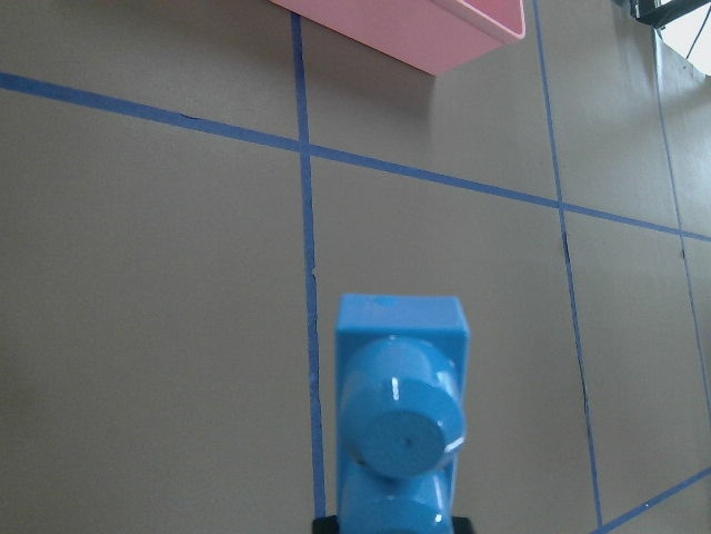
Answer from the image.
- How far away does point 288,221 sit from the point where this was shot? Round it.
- The camera is 40 cm from point 288,221.
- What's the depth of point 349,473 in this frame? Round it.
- I'd estimate 13 cm.
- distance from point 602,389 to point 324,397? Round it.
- It comes to 44 cm.
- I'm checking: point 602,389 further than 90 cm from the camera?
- nope
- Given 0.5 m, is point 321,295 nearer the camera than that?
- yep
